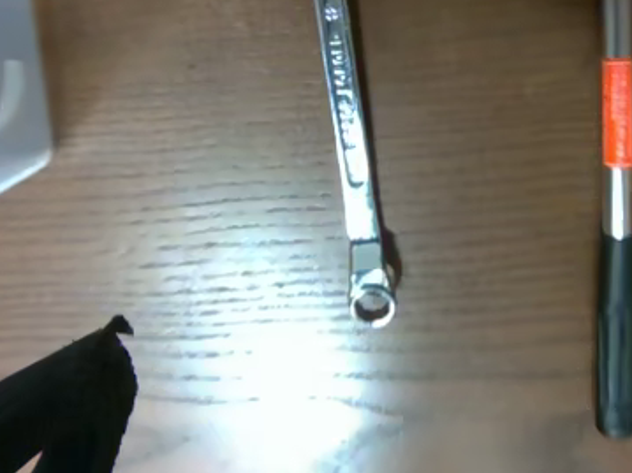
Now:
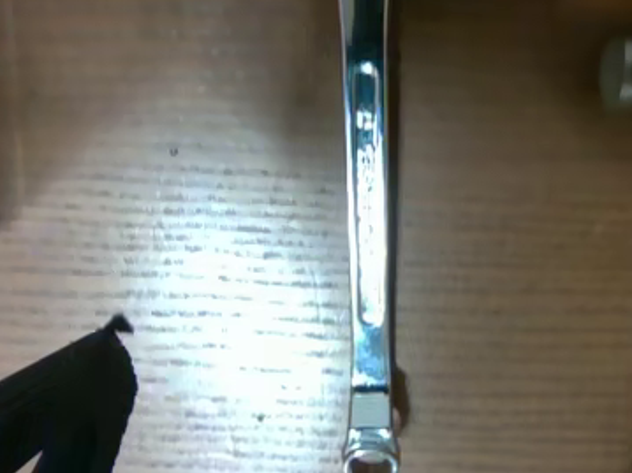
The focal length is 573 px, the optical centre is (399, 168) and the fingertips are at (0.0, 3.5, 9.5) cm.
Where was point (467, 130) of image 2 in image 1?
[413, 21]
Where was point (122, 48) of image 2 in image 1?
out of view
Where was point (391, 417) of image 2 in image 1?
[386, 271]
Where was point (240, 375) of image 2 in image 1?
[260, 249]
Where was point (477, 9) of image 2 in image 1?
out of view
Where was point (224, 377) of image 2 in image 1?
[248, 253]
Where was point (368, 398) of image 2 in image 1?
[363, 247]
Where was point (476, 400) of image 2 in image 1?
[453, 250]
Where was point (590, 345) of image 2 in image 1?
[539, 191]
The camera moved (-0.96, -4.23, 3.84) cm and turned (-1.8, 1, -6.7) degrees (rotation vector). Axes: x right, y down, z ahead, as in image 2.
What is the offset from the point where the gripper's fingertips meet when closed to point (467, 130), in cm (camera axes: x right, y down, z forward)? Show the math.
Match in image 1: (413, 21)
Lens distortion: small
With the camera's turn undone = (413, 21) rotated by (1.8, -1, 6.7) degrees = (421, 4)
Disparity in y = 4 - 130 = -126 px
Pixels from centre = 4 - 168 = -164 px
Depth = (focal length × move down - pixels from centre × move ahead) / disparity = (573 × (-4.23) - (-164) × 3.84) / (-126) = (-2423.79 - (-629.76)) / (-126) = -1794.03 / (-126) = 14.2 cm
Right of the camera = (x - centre x) × depth / focal length = (467 - 399) × 14.2 / 573 = 1.7 cm
Down from the camera = (y - centre y) × depth / focal length = (130 - 168) × 14.2 / 573 = -0.9 cm
Offset = (right, down, depth) - fingertips = (1.7, -0.9, 14.2) - (0.0, 3.5, 9.5) = (1.7, -4.4, 4.7) cm
Between the fingers? no
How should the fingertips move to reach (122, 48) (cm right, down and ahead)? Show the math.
Match in image 1: out of view, so can't triangulate
Depth by eye ≈ 13.6 cm
Right of the camera = (x - centre x) × depth / focal length = (122 - 399) × 13.6 / 573 = -6.6 cm
Down from the camera = (y - centre y) × depth / focal length = (48 - 168) × 13.6 / 573 = -2.8 cm
Offset = (right, down, depth) - fingertips = (-6.6, -2.8, 13.6) - (0.0, 3.5, 9.5) = (-6.6, -6.3, 4.1) cm
Between the fingers? no
